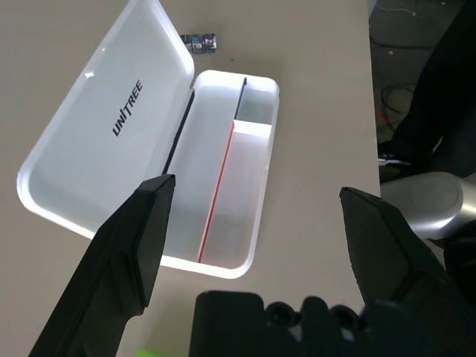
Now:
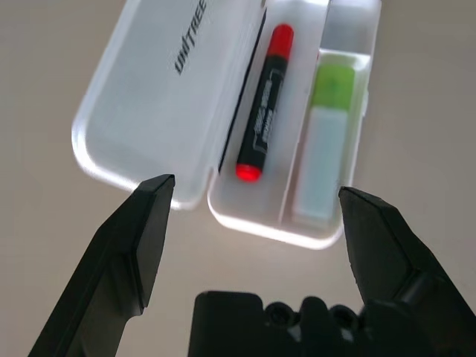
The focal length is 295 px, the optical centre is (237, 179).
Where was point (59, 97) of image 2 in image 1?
[6, 152]
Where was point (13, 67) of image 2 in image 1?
out of view
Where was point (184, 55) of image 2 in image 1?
[122, 122]
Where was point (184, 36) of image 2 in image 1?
[122, 109]
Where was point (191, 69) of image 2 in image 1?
[127, 133]
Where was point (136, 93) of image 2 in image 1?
[77, 150]
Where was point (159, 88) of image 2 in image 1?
[98, 147]
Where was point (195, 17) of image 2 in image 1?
[132, 95]
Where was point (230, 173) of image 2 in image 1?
hidden
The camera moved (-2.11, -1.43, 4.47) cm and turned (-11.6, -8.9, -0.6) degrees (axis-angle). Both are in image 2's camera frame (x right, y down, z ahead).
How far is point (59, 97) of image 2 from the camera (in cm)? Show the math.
Same point in image 1: (6, 152)
Lens distortion: small
Without the rotation = (6, 152) rotated by (11.6, 8.9, 0.6) degrees = (66, 94)
Parallax in x = 66 - 59 = 7 px, too small to triangulate
Estimated depth: about 24.8 cm
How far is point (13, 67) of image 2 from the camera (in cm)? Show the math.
Same point in image 1: out of view, so can't triangulate
Estimated depth: about 26.6 cm
